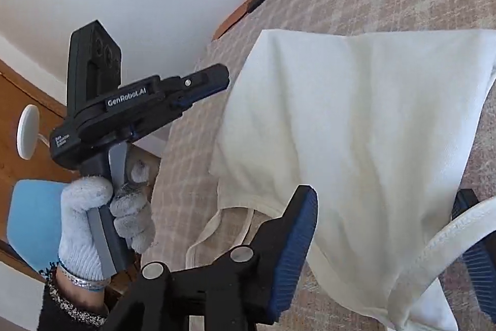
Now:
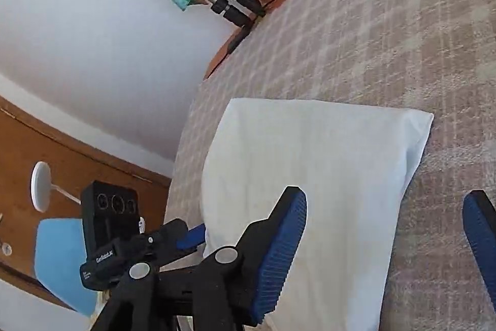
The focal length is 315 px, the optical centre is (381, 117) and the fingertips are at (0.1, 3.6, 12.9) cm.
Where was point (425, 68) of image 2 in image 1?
[494, 2]
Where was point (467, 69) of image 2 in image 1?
out of view
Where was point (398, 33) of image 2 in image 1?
out of view
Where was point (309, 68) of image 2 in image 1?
[363, 9]
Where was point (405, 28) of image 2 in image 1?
out of view
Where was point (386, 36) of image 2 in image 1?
out of view
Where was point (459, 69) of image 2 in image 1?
out of view
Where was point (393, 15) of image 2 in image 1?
out of view
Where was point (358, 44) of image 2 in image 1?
out of view
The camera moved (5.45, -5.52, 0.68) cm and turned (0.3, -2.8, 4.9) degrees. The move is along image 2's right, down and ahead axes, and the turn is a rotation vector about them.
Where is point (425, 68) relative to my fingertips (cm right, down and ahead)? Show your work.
Same point in image 1: (494, 2)
Lens distortion: too large to triangulate
Estimated depth ≈ 18.9 cm
Right of the camera = (x - centre x) · depth / focal length = (425 - 381) · 18.9 / 315 = 2.6 cm
Down from the camera = (y - centre y) · depth / focal length = (68 - 117) · 18.9 / 315 = -2.9 cm
From the fingertips = (right, down, depth) - fingertips = (2.6, -2.9, 18.9) - (0.1, 3.6, 12.9) = (2.5, -6.5, 6.0) cm
Between the fingers? no
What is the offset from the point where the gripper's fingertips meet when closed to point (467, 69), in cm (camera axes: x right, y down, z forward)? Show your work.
Same point in image 1: out of view, so can't triangulate
Estimated depth ≈ 16.7 cm
Right of the camera ≈ 4.7 cm
Down from the camera ≈ -2.6 cm
From the fingertips = (right, down, depth) - fingertips = (4.7, -2.6, 16.7) - (0.1, 3.6, 12.9) = (4.6, -6.2, 3.8) cm
Between the fingers? no
